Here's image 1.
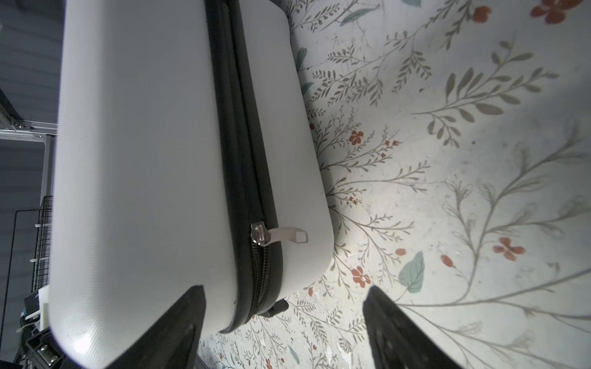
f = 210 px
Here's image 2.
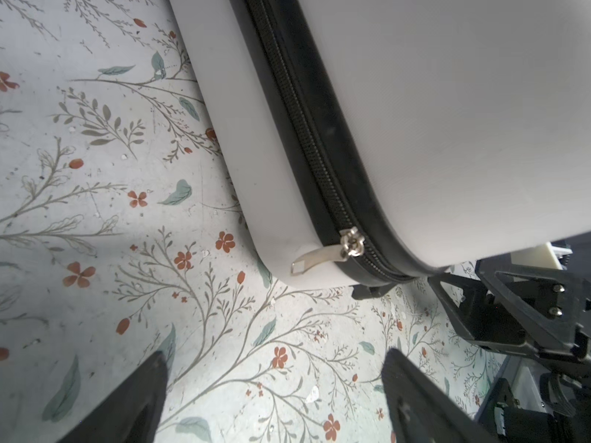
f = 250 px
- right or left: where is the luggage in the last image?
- Right.
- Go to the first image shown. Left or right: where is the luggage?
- Left.
